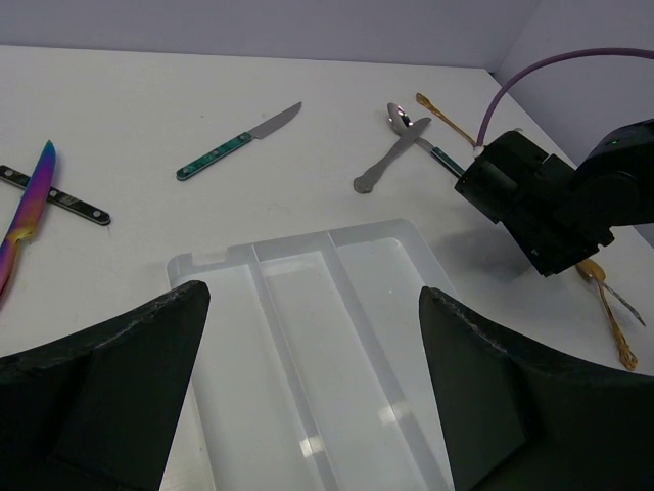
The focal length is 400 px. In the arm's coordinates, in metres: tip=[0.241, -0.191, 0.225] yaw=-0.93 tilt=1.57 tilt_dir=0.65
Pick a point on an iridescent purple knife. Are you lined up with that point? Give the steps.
Iridescent purple knife: at (24, 225)
Spot straight below the gripper: (240, 439)
Error right in the picture ≈ -0.215 m
Error up in the picture ≈ 0.154 m
Picture right, in the arm's axes = (cos(yaw), sin(yaw)) = (cos(-0.93), sin(-0.93)) = (0.598, -0.802)
Picture up, in the arm's axes = (-sin(yaw), cos(yaw)) = (0.802, 0.598)
Move = error right × picture right + error up × picture up = -0.215 × (0.598, -0.802) + 0.154 × (0.802, 0.598) = (-0.005, 0.265) m
Target = tip + move = (0.241, -0.191) + (-0.005, 0.265) = (0.236, 0.074) m
Length of the move = √((-0.005)² + 0.265²) = 0.265 m
Lined up (within 0.02 m)? 0.265 ≥ 0.02, so no
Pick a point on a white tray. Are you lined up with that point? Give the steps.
White tray: at (312, 384)
Spot straight below the gripper: (240, 439)
Error right in the picture ≈ 0.054 m
Error up in the picture ≈ 0.048 m
Picture right, in the arm's axes = (cos(yaw), sin(yaw)) = (cos(-0.93), sin(-0.93)) = (0.598, -0.802)
Picture up, in the arm's axes = (-sin(yaw), cos(yaw)) = (0.802, 0.598)
Move = error right × picture right + error up × picture up = 0.054 × (0.598, -0.802) + 0.048 × (0.802, 0.598) = (0.071, -0.015) m
Target = tip + move = (0.241, -0.191) + (0.071, -0.015) = (0.312, -0.206) m
Length of the move = √(0.071² + (-0.015)²) = 0.073 m
Lined up (within 0.02 m)? 0.073 ≥ 0.02, so no
